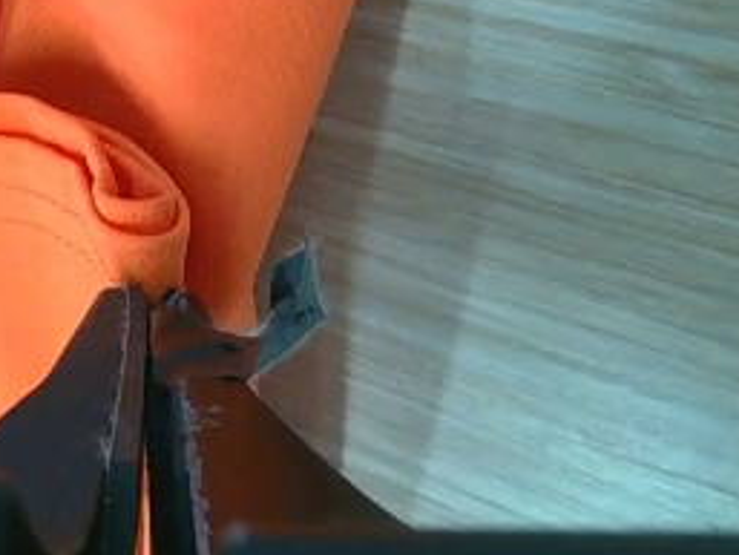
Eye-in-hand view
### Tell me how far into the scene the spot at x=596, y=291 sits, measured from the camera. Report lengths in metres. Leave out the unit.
0.165

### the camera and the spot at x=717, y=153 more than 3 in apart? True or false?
true

